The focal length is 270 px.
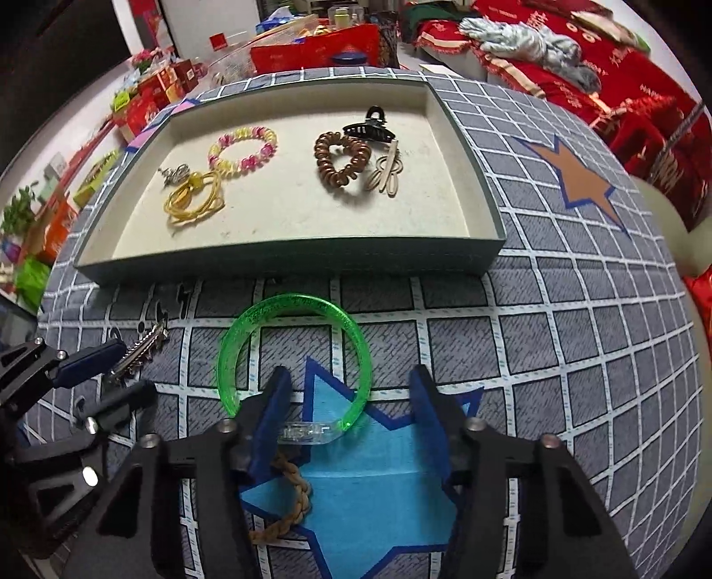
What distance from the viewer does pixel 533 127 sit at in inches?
9.06

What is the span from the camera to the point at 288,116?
226 millimetres

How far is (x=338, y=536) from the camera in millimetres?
96

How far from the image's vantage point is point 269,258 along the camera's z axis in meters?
0.131

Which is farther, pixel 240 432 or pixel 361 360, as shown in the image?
pixel 361 360

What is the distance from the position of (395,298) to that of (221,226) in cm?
12.6

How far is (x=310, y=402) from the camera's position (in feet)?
0.410

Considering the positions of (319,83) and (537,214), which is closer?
(537,214)

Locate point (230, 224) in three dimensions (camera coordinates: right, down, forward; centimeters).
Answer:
(-8.0, -5.4, 16.8)

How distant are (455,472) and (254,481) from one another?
57 millimetres

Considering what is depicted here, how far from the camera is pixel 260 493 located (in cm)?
10.6

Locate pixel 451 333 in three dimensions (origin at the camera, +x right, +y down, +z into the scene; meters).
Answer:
(0.054, 0.015, 0.135)

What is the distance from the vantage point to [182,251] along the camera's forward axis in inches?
4.81

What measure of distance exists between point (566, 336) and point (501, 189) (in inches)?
4.79

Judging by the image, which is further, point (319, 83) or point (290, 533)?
point (319, 83)

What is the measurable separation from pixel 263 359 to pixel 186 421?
0.058 meters

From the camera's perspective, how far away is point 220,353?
0.123m
